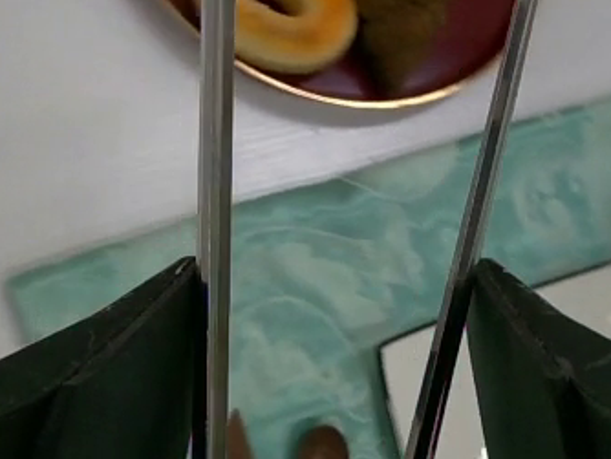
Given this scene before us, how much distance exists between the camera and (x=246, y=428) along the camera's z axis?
40.7 centimetres

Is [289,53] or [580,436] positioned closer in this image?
[580,436]

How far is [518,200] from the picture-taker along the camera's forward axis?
1.545 ft

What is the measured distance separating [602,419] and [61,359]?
0.067 metres

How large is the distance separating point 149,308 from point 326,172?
0.332 meters

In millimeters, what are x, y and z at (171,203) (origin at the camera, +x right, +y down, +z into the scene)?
(-76, -15, 415)

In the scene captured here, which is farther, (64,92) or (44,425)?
(64,92)

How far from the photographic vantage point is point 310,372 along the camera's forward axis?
41.9 centimetres

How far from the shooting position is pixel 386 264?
0.439 m

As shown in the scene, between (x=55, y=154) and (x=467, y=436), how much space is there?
0.287m

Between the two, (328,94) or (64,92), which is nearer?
(64,92)

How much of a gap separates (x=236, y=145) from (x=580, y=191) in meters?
0.241

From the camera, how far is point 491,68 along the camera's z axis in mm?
481

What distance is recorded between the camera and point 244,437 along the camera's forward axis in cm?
40.6

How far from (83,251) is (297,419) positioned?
0.151 metres

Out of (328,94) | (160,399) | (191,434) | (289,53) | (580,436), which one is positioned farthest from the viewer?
(328,94)

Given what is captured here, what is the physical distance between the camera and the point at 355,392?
42.3 centimetres

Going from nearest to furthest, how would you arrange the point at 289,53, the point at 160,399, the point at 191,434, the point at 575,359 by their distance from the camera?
the point at 575,359
the point at 160,399
the point at 191,434
the point at 289,53

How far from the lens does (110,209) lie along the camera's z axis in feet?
1.331

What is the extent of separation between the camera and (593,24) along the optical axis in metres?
0.515

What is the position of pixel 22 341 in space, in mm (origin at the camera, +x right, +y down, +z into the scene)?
(-144, 57, 381)

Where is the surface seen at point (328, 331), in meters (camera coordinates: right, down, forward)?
(0.014, 0.060, 0.425)

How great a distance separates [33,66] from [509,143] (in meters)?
0.297
